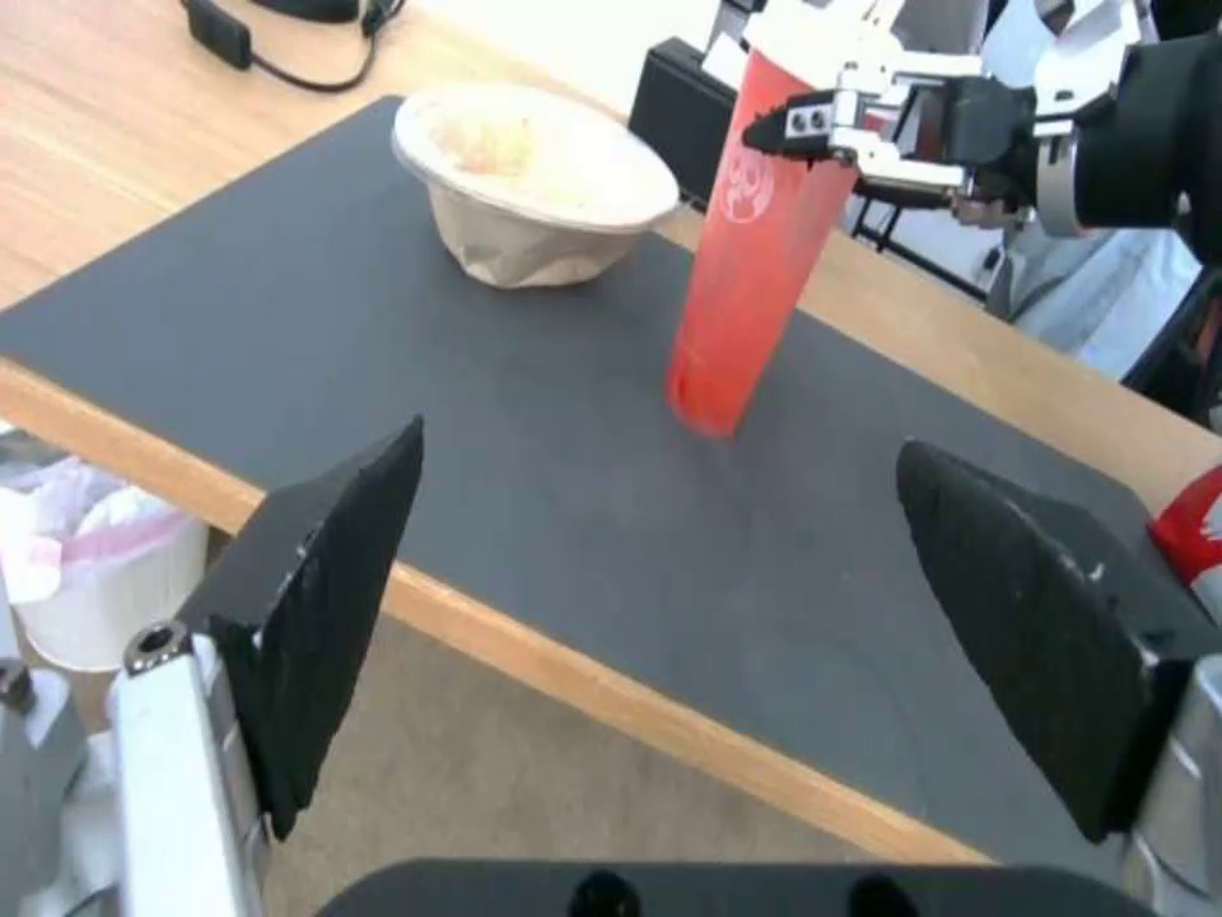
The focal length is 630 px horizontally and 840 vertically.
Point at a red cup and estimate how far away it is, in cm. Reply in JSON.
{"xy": [774, 208], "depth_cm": 32.8}
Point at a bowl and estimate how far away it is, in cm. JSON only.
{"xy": [536, 163], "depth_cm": 46.7}
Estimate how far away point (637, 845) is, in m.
1.046
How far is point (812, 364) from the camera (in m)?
0.524
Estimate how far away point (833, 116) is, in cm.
28.2
